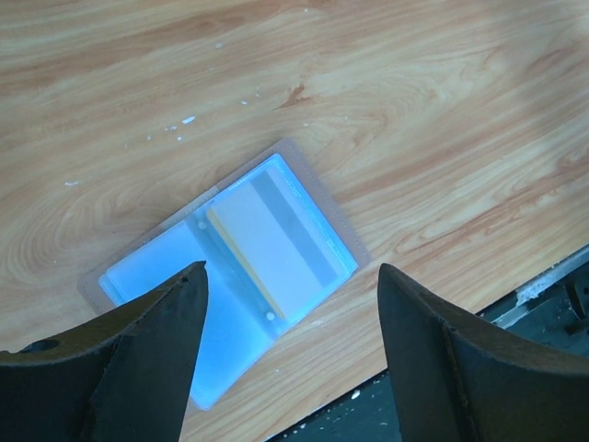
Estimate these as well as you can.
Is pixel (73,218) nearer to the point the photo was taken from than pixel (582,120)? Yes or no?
Yes.
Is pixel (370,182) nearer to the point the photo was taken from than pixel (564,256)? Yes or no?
Yes.
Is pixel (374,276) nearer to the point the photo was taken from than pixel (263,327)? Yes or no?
No.
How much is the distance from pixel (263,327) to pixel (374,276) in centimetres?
8.9 cm.
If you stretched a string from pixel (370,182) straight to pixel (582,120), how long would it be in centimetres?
22.0 cm.
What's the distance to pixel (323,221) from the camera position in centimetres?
26.7 cm.
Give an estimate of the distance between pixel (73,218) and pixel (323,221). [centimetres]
15.3 cm.
